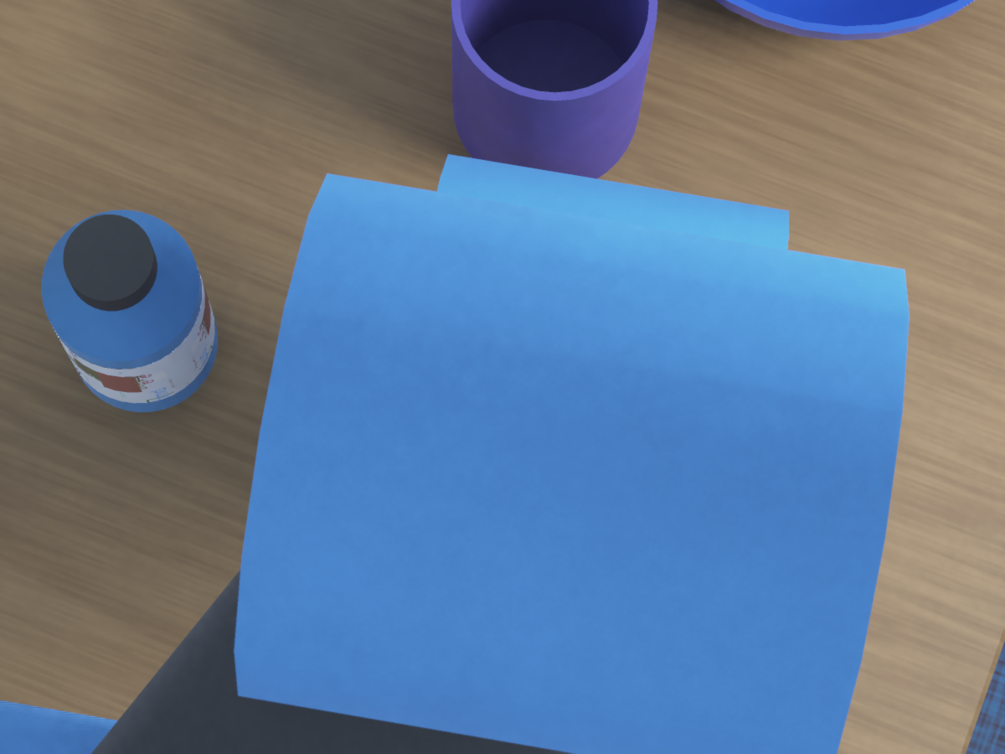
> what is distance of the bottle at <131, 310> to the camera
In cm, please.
94.6 centimetres
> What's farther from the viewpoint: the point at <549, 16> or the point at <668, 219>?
The point at <549, 16>
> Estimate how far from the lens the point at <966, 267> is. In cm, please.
105.3 centimetres
